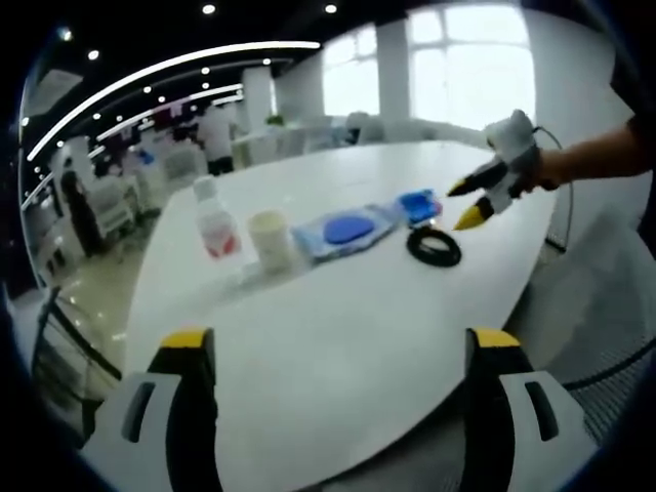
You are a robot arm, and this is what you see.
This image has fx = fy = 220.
range point 409,108 to point 200,272 (feet):
10.6
camera range to point 200,272 (feet):
1.2
closer: point 409,108 or point 456,75:
point 456,75
measured distance point 205,258 to point 319,60 (feet):
16.8
